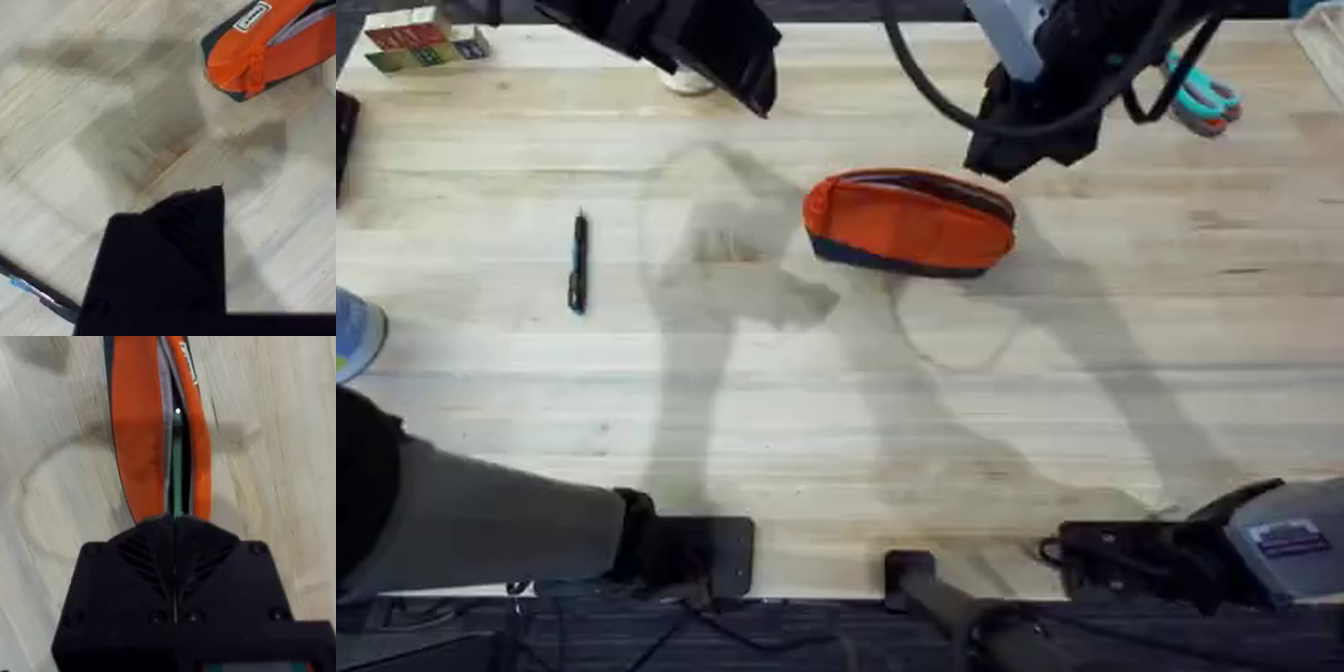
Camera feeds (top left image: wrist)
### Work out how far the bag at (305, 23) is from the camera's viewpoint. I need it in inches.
14.1 in

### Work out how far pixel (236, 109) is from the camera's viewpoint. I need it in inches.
17.8 in

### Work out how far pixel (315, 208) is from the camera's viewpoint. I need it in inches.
18.7 in

